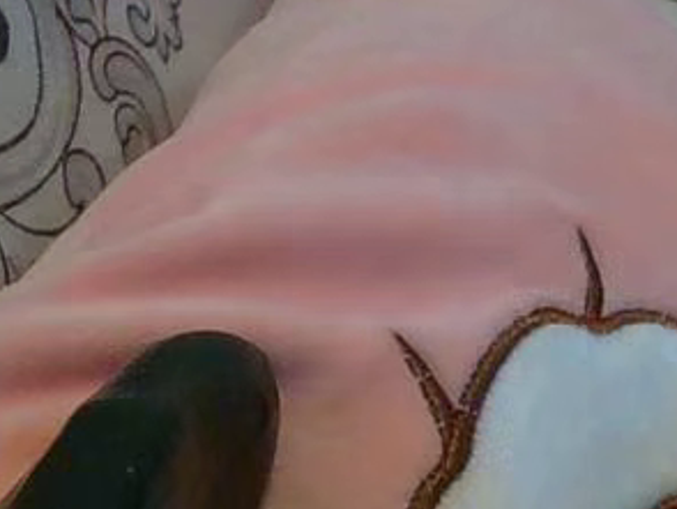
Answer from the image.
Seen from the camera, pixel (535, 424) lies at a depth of 10.7 cm.
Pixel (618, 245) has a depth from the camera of 13.8 cm.
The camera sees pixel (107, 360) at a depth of 11.5 cm.
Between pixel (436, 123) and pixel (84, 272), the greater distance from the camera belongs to pixel (436, 123).
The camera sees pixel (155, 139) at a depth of 23.7 cm.
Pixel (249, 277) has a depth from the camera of 12.5 cm.
